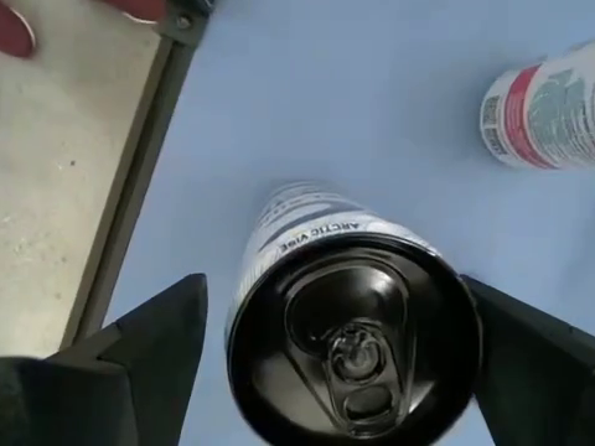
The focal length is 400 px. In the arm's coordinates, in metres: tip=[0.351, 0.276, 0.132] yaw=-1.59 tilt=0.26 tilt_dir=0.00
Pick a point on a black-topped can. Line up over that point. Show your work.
Black-topped can: at (355, 333)
Spot straight below the gripper: (332, 293)
Offset right in the image ~ 0.001 m
Offset up in the image ~ 0.001 m
Image right, in the arm's axes = (cos(yaw), sin(yaw)) = (cos(-1.59), sin(-1.59)) = (-0.019, -1.000)
Image up, in the arm's axes = (-sin(yaw), cos(yaw)) = (1.000, -0.019)
Move = offset right * image right + offset up * image up = 0.001 * (-0.019, -1.000) + 0.001 * (1.000, -0.019) = (0.001, -0.001) m
Goal = tip + move = (0.351, 0.276) + (0.001, -0.001) = (0.352, 0.275) m
Length of the move = sqrt(0.001**2 + (-0.001)**2) = 0.001 m
Lined up before moving (within 0.02 m)? 0.001 < 0.02, so yes
